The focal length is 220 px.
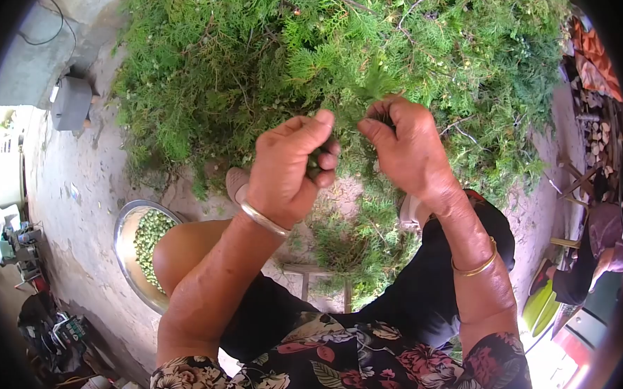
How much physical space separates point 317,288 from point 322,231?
0.670 ft

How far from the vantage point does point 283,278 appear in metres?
0.69

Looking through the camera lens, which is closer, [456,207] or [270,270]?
[456,207]

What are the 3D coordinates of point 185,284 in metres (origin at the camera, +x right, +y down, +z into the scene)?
(-0.140, 0.102, 0.196)

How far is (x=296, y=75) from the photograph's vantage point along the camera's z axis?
1.319 feet

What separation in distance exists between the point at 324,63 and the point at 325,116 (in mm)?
282

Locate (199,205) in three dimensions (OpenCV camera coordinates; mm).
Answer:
(-385, 41, 669)

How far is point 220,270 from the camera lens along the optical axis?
190 mm

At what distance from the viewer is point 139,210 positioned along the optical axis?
1.926 ft

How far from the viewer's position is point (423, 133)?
0.16 meters

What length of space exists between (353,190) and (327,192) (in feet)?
0.26

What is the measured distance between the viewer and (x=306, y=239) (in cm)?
68.2

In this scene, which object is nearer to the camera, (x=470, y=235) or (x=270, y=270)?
(x=470, y=235)

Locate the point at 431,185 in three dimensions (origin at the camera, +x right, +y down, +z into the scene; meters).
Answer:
(0.102, -0.007, 0.162)

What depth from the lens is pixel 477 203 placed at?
0.28m

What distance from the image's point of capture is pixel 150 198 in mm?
686

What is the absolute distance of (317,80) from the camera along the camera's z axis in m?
0.46

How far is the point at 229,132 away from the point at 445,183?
616 millimetres

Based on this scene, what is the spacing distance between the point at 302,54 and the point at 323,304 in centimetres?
75.4

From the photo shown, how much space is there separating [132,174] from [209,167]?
40.6cm
